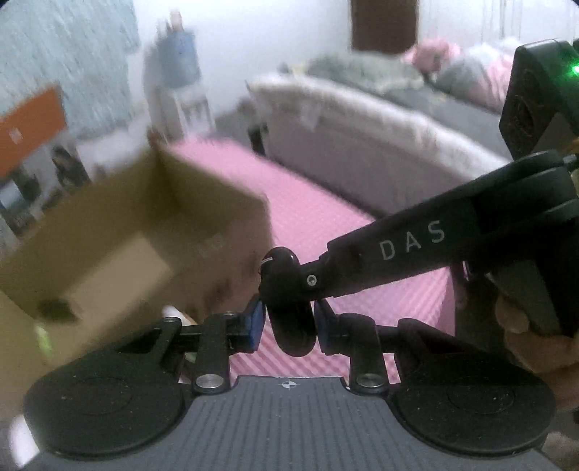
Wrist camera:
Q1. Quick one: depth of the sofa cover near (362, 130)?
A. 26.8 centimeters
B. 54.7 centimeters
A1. B.

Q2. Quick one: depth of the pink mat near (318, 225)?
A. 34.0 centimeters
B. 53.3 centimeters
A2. A.

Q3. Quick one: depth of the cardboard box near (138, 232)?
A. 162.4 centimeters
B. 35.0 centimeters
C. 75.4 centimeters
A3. B.

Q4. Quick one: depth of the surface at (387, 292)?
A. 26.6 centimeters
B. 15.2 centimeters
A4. A.

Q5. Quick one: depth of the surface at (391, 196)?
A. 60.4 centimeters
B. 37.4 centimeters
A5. A.

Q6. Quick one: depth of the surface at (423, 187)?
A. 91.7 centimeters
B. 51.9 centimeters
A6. B.

